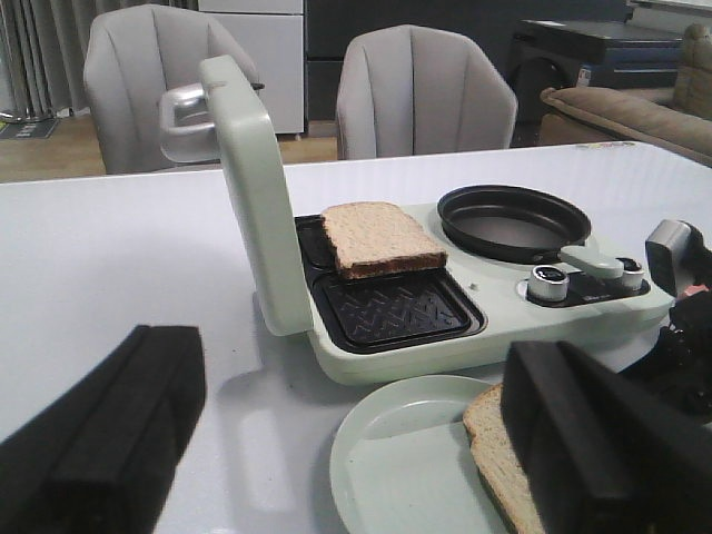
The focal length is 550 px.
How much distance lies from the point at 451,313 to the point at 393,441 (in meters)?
0.121

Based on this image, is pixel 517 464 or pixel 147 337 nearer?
pixel 147 337

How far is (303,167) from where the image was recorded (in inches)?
36.39

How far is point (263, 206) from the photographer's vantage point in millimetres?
331

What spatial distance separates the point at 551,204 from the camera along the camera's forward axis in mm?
654

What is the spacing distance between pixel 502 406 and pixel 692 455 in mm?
45

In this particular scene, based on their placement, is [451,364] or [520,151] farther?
[520,151]

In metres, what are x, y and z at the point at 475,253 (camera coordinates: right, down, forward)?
(0.122, 0.009, 0.563)

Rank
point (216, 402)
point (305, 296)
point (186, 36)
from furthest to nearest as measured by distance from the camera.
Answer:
point (186, 36) → point (216, 402) → point (305, 296)

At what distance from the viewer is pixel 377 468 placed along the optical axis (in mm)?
392

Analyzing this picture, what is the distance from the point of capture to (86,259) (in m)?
0.636

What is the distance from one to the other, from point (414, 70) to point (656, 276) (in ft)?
3.715

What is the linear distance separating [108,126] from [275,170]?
4.344ft

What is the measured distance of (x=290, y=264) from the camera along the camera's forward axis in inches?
13.96

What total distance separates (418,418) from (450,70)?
46.22 inches

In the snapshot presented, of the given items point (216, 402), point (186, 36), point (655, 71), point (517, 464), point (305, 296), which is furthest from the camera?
point (655, 71)

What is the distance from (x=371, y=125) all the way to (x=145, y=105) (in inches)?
26.19

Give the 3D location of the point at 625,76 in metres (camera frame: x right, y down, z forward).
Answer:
(0.967, -0.604, 1.990)

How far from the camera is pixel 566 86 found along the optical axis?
2.106 metres

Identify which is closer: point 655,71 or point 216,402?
point 216,402

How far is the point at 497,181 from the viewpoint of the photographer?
906 millimetres

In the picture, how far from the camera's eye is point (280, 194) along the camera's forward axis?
0.331m

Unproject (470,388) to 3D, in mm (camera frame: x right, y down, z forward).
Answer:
(92, 118, 448)
